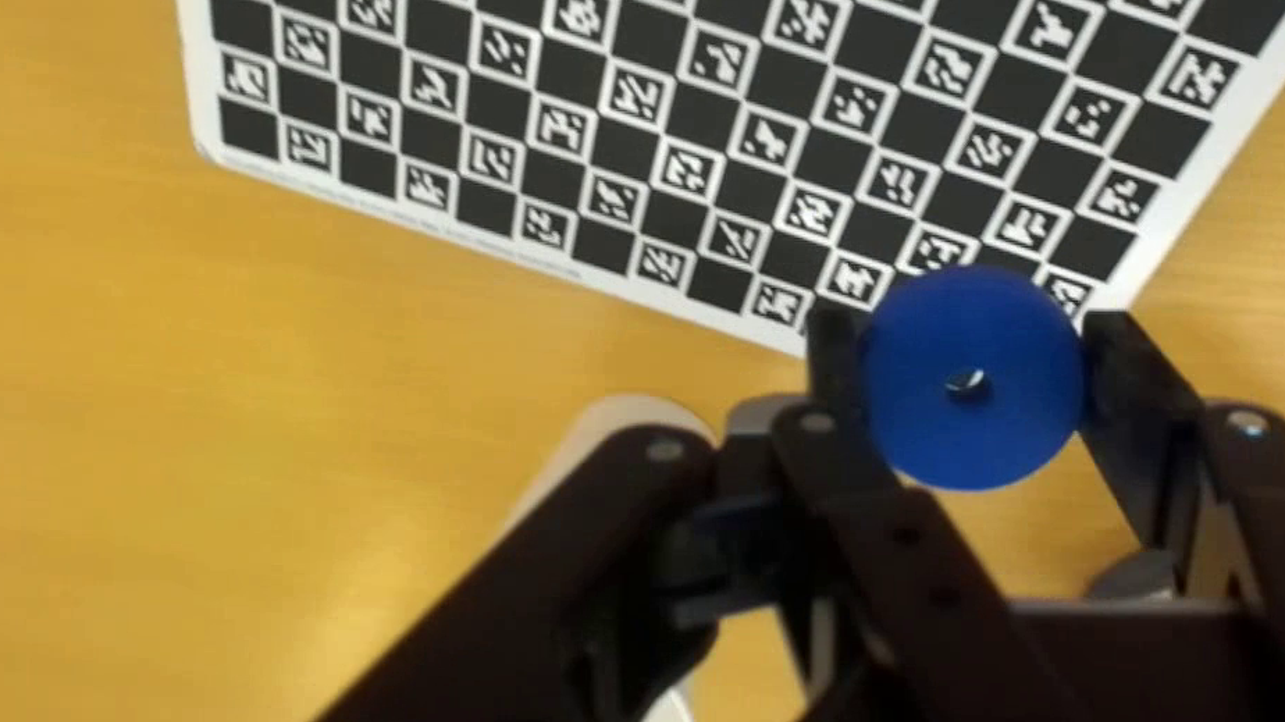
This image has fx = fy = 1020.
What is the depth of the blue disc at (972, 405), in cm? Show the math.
Physical size ≈ 3.7 cm
Opposite edges: (972, 266), (972, 491)
Size in pixels = 491 - 266 = 225 px
Depth = focal length · physical size / size in pixels = 1020 · 3.7 / 225 = 16.8 cm
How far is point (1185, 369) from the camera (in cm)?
33.3
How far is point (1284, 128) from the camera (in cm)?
28.3
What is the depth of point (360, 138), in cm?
32.6
